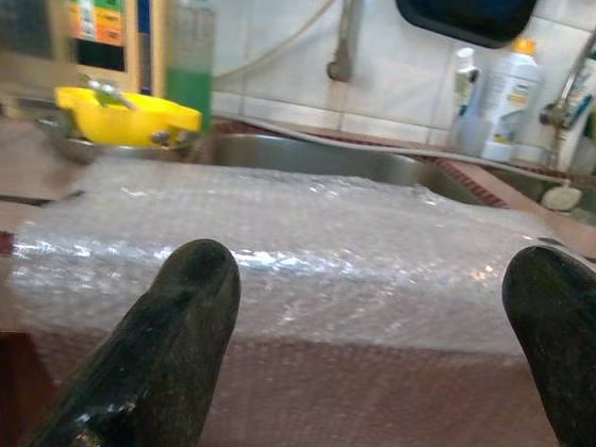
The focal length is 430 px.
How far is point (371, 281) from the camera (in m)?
0.324
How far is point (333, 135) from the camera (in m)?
0.798
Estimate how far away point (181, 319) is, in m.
0.070
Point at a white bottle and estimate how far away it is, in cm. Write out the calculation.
Pixel: (514, 80)
Opposite edges: (486, 91), (527, 106)
Apparent size = sqrt((527 - 486)**2 + (106 - 91)**2) = 44 px
Real size ~ 8.3 cm
Distance from the camera = focal length * real size / apparent size = 430 * 8.3 / 44 = 81.1 cm
